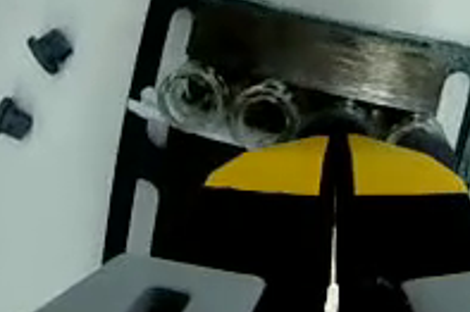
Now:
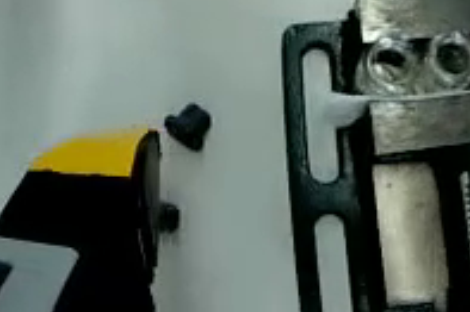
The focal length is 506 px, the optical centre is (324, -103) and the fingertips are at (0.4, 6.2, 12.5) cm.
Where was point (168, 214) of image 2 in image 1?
[20, 120]
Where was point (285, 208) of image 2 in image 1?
[112, 156]
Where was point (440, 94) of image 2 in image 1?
[229, 141]
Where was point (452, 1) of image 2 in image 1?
[309, 41]
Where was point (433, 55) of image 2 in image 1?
[243, 104]
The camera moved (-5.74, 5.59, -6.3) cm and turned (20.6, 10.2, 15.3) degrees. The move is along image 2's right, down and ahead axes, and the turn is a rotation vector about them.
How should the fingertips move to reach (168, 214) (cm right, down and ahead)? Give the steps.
Same point in image 1: (20, 120)
Lens distortion: too large to triangulate
Estimated depth ≈ 16.3 cm
Right of the camera ≈ -6.1 cm
Down from the camera ≈ 12.5 cm
From the fingertips = (right, down, depth) - fingertips = (-6.1, 12.5, 16.3) - (0.4, 6.2, 12.5) = (-6.5, 6.3, 3.8) cm
Would the fingertips close on that exact spot? no
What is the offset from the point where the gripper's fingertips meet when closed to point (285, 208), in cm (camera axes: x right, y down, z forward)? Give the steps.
Same point in image 1: (112, 156)
Lens distortion: too large to triangulate
Estimated depth ≈ 17.2 cm
Right of the camera ≈ -1.5 cm
Down from the camera ≈ 12.3 cm
From the fingertips = (right, down, depth) - fingertips = (-1.5, 12.3, 17.2) - (0.4, 6.2, 12.5) = (-1.9, 6.1, 4.7) cm
Would the fingertips close on that exact spot? no
